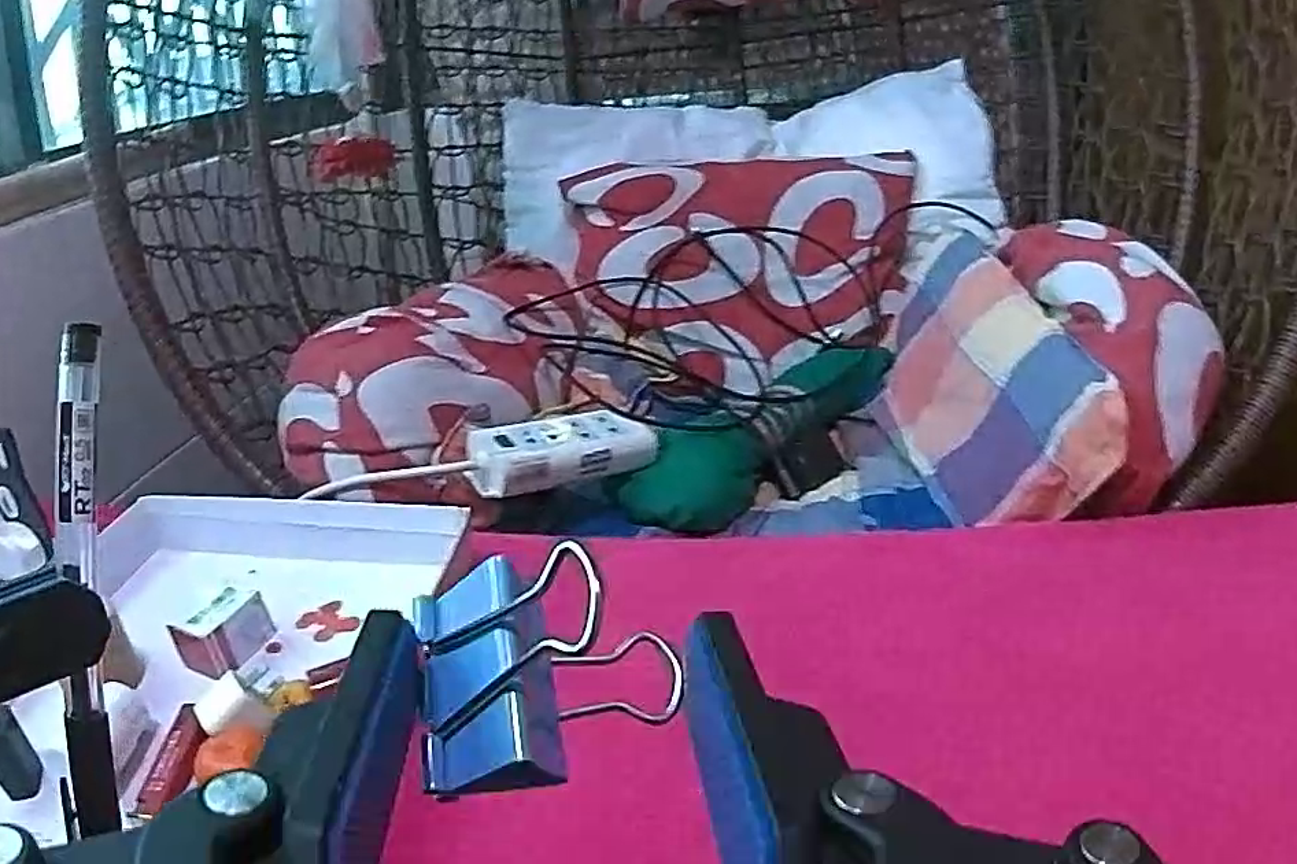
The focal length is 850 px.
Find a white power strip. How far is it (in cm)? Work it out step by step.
Pixel: (558, 453)
Edges: (470, 466), (655, 435)
Span in the image = √((655 - 470)² + (466 - 435)²) = 188 px
True span ≈ 13.4 cm
Distance = focal length · true span / span in the image = 850 · 13.4 / 188 = 60.6 cm
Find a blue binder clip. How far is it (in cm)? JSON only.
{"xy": [490, 693], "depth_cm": 11.1}
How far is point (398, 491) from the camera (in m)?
0.562
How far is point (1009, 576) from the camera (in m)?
0.397
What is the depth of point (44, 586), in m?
0.140
